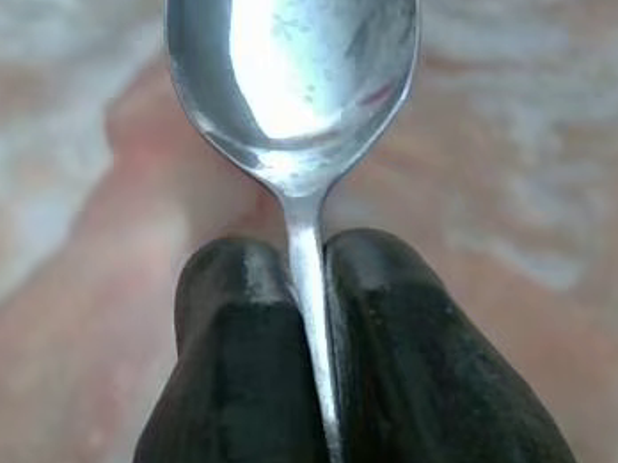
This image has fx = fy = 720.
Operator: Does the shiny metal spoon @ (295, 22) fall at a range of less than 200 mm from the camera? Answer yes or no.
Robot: yes
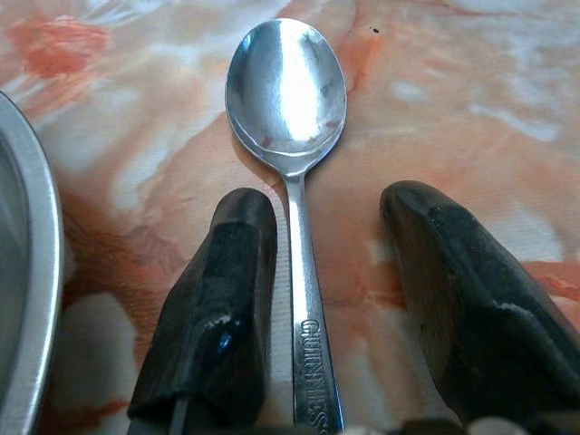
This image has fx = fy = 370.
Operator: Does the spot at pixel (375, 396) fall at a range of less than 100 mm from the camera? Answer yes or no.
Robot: yes
